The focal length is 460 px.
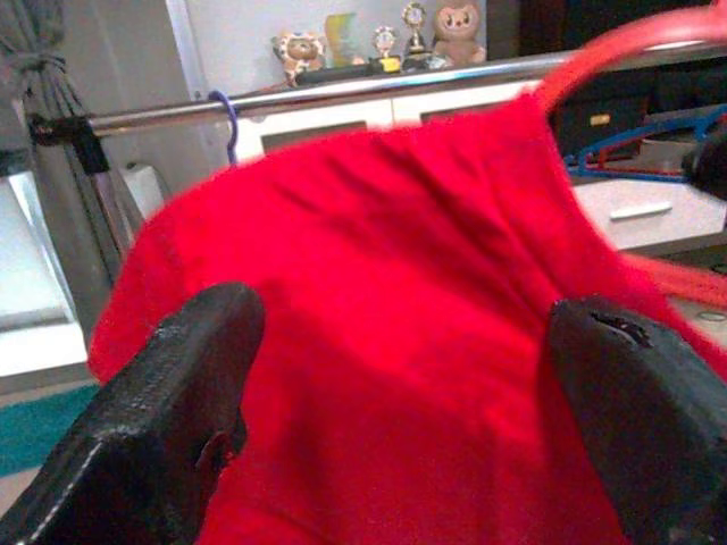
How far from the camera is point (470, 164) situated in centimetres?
11.3

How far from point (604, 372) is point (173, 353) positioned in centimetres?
7.0

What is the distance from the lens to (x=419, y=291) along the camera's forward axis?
0.111m

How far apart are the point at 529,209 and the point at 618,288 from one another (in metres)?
0.025

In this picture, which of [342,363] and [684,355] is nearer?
[684,355]

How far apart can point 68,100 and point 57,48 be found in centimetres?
11.7

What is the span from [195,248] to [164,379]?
6.2 centimetres

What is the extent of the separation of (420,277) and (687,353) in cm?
5.5

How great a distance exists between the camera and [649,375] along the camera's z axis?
0.068 meters

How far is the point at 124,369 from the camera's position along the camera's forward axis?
68 mm

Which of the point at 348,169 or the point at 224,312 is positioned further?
the point at 348,169

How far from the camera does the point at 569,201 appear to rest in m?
0.104

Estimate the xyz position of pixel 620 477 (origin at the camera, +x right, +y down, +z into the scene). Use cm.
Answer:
(4.0, 3.3, 7.4)

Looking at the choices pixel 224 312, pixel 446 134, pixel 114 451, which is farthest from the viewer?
pixel 446 134

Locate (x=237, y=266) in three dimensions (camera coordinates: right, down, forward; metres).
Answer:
(-0.033, -0.001, 0.116)

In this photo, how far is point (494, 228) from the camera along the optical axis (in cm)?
10.4

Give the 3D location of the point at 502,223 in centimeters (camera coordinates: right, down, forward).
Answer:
(3.0, -1.1, 10.5)

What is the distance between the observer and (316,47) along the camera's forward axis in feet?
3.669

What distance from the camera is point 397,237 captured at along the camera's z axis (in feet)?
0.369

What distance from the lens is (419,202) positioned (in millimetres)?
110

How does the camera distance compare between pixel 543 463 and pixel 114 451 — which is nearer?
pixel 114 451

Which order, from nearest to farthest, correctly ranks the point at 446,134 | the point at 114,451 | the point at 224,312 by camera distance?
the point at 114,451 < the point at 224,312 < the point at 446,134

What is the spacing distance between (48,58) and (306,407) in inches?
48.99
